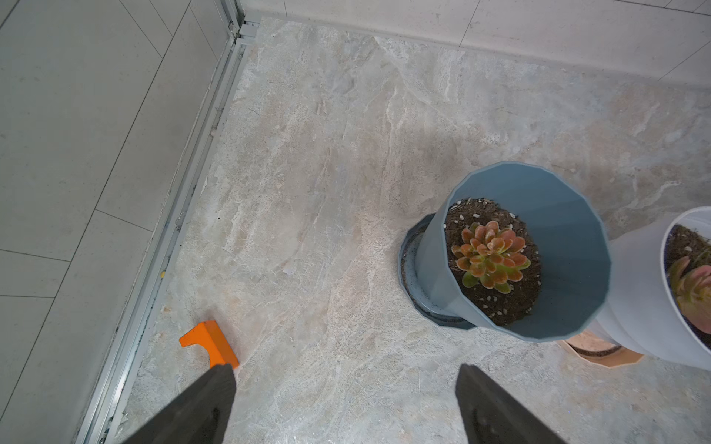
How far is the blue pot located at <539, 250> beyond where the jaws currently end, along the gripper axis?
160 millimetres.
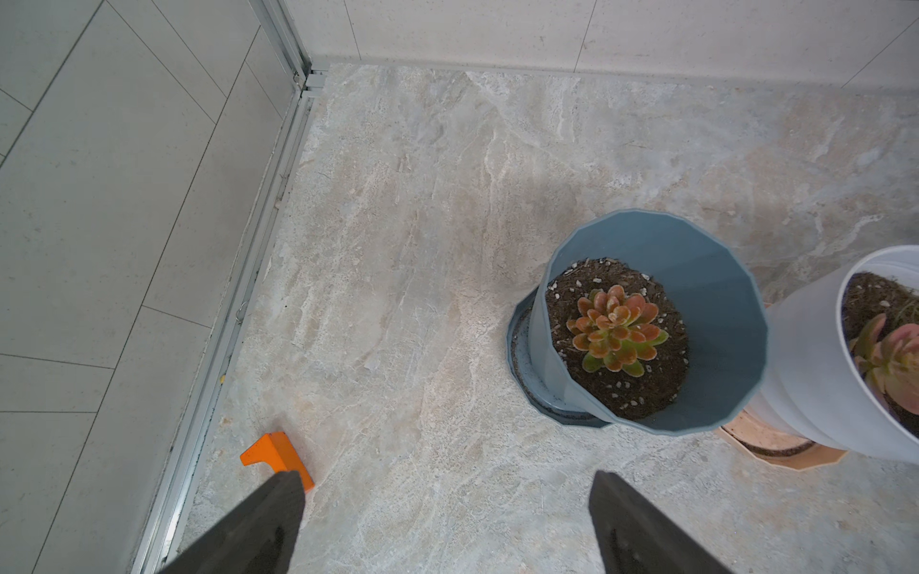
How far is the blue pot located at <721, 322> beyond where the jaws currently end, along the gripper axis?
133 millimetres.
